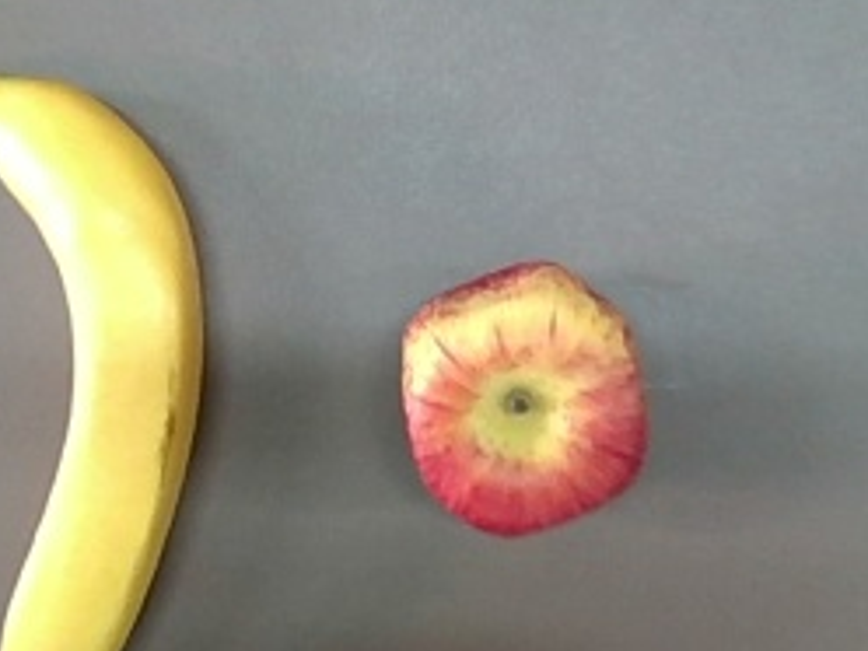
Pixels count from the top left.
From the image, the width of the apple @ (519, 369) is estimated at 2.4 inches.
Measured from the camera, the banana is 14.5 inches away.
